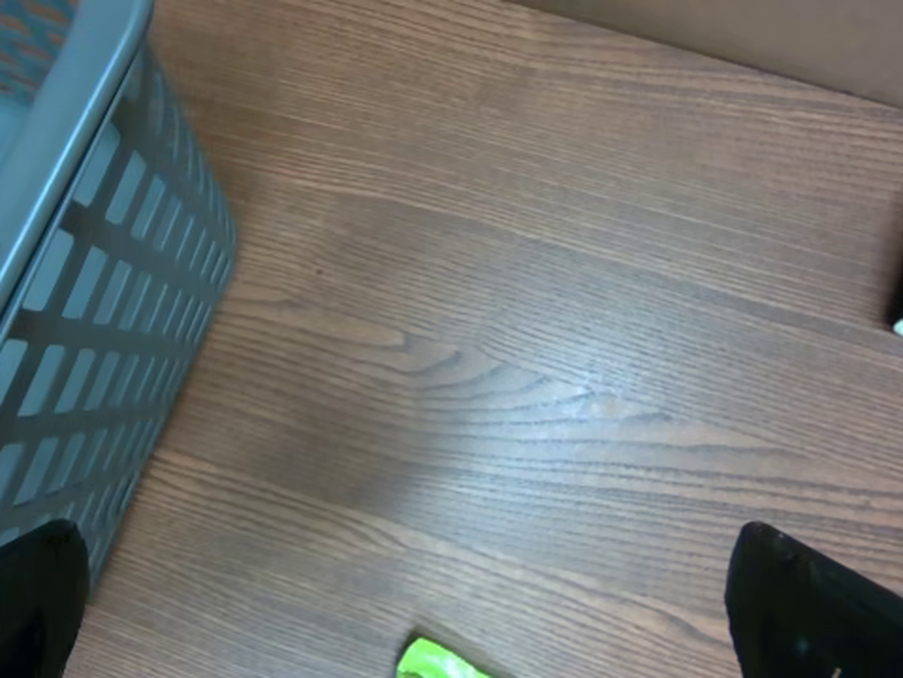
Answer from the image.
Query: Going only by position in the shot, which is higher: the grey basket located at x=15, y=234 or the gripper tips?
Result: The grey basket located at x=15, y=234.
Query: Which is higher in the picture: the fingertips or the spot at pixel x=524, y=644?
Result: The fingertips.
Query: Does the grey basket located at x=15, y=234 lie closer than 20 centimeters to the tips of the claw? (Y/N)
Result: Y.
